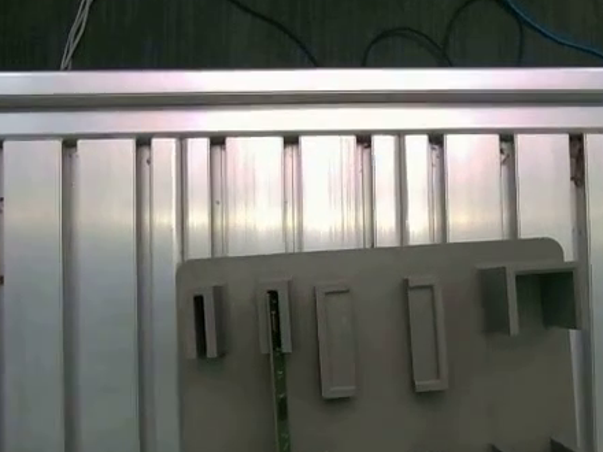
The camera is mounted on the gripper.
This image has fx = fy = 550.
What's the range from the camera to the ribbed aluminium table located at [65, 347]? 29.3 centimeters.
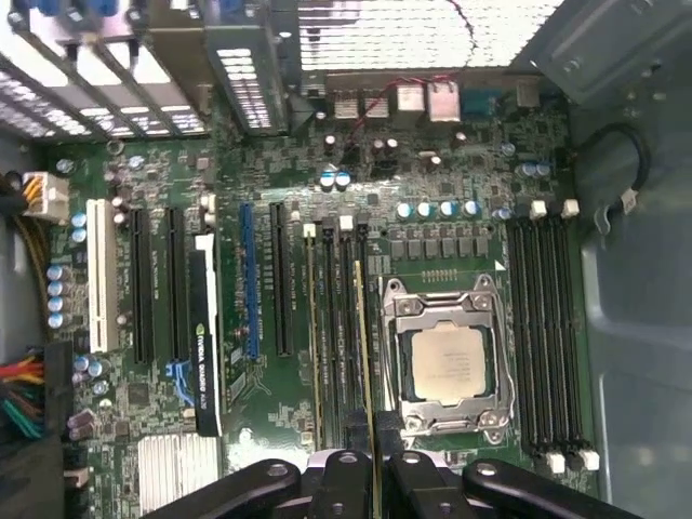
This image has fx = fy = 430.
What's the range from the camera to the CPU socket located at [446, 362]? 25.2 centimeters.
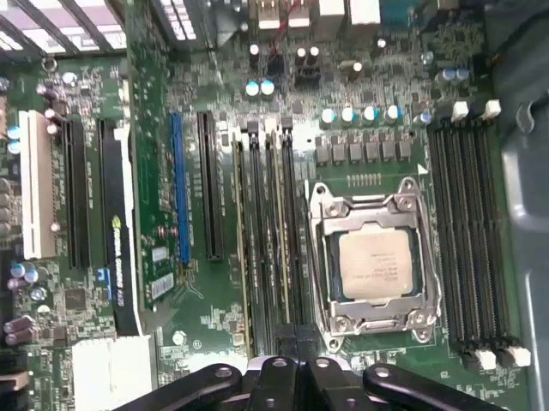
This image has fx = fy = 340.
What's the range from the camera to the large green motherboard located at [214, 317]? 20.7 centimeters.
